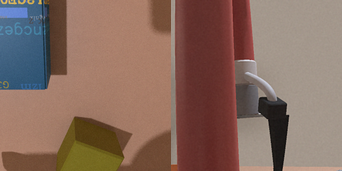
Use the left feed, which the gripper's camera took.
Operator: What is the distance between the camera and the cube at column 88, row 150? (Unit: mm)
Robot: It's roughly 122 mm from the lens.
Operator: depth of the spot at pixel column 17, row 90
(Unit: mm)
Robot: It's 138 mm away.
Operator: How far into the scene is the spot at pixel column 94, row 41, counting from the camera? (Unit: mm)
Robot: Looks like 132 mm.
